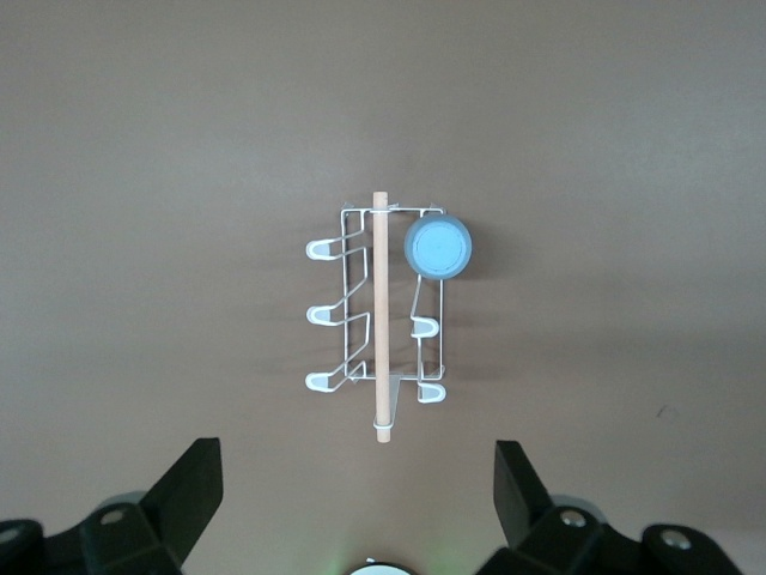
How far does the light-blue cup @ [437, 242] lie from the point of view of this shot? 450 millimetres.
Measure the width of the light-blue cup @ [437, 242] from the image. 65 millimetres.
